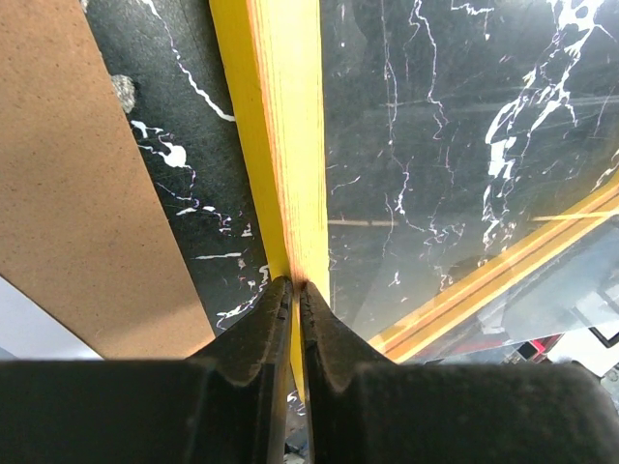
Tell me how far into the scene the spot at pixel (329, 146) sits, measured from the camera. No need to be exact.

14 centimeters.

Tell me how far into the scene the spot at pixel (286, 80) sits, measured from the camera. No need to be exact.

10 centimeters.

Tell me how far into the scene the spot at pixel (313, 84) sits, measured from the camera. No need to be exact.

11 centimeters.

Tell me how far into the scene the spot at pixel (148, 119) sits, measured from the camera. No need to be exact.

10 centimeters.

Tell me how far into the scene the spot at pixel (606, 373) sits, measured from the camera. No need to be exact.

222 centimeters.

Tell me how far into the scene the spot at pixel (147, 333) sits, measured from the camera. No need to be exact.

14 centimeters.

